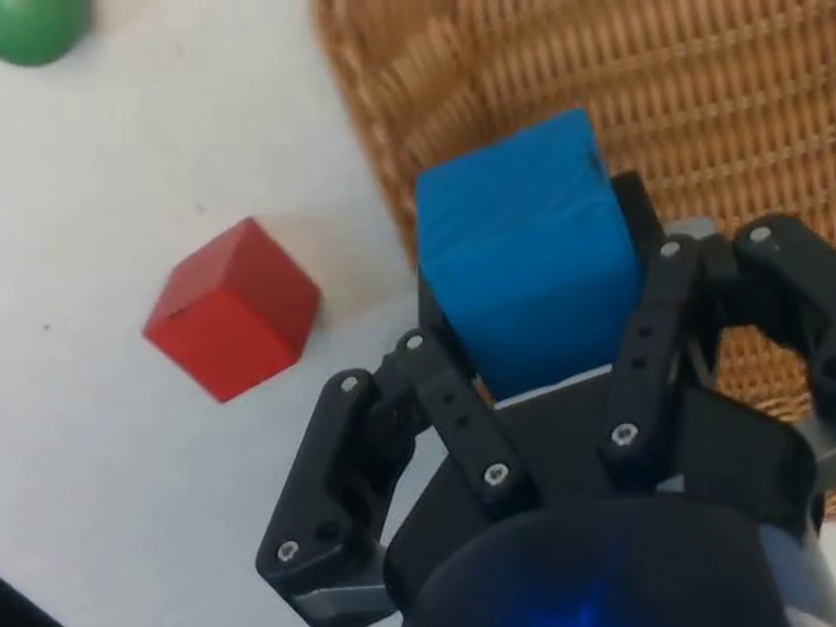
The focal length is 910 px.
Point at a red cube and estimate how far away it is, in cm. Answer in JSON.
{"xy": [233, 315], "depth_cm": 37.1}
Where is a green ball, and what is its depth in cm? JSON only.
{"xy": [23, 30], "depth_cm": 31.1}
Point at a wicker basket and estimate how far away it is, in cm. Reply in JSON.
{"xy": [731, 101], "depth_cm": 32.9}
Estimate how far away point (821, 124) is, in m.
0.336
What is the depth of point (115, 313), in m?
0.442
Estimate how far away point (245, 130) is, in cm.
37.2
